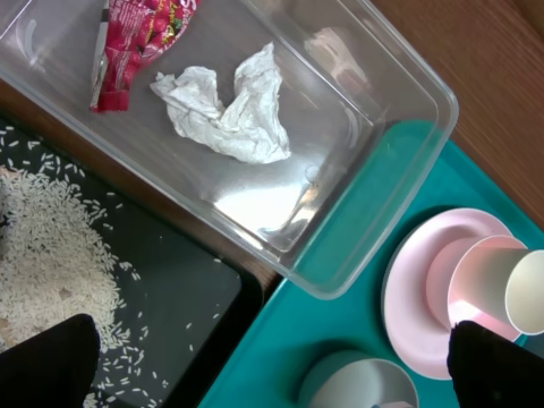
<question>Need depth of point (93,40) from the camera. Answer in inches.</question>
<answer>11.6 in</answer>
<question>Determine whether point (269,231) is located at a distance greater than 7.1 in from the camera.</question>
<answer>Yes</answer>
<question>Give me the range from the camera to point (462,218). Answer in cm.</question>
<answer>39.4 cm</answer>
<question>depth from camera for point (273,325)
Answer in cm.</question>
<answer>35.2 cm</answer>
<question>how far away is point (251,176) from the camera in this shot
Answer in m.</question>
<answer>0.337 m</answer>
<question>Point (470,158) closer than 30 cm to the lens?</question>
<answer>No</answer>
